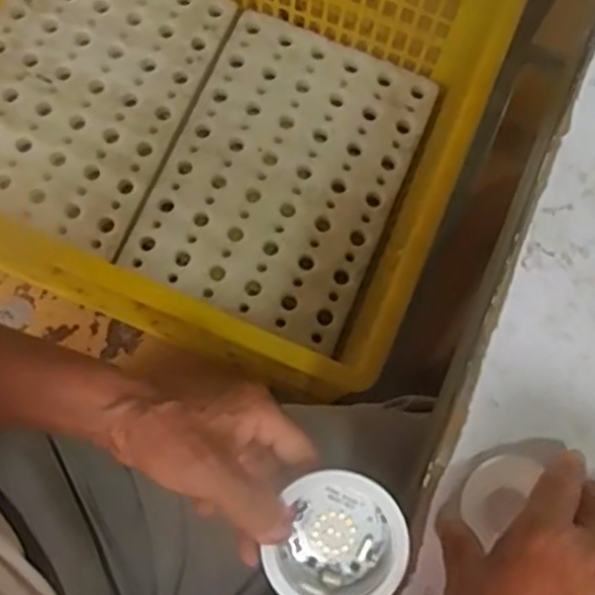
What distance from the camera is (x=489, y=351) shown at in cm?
41.8

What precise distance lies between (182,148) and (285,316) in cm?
33.0

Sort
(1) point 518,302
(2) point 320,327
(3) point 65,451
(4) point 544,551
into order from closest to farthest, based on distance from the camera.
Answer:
(4) point 544,551 → (1) point 518,302 → (3) point 65,451 → (2) point 320,327

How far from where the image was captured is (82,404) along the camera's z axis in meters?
0.365

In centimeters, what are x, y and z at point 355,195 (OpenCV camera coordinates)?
(9.6, -16.9, 120.0)

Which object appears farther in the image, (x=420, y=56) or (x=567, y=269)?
(x=420, y=56)

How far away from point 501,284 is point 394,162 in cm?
81.1

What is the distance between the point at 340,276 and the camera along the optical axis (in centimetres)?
117.0

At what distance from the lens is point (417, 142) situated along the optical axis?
122.7cm

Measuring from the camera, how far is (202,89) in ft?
4.034

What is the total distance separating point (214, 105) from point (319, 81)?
185 millimetres

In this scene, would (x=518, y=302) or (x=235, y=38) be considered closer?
(x=518, y=302)

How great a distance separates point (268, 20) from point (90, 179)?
42.2cm

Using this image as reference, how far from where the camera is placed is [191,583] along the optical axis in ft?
1.677

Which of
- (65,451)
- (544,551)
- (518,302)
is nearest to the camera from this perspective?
(544,551)

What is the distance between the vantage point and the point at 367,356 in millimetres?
771

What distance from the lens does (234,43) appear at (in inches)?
49.39

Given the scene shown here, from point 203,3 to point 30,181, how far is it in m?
0.433

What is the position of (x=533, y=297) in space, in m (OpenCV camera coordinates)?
(0.138, 0.000, 0.428)

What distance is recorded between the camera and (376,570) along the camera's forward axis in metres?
0.383

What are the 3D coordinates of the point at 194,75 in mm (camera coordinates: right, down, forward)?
(-177, -381, 1238)

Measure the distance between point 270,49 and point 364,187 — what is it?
0.301 meters
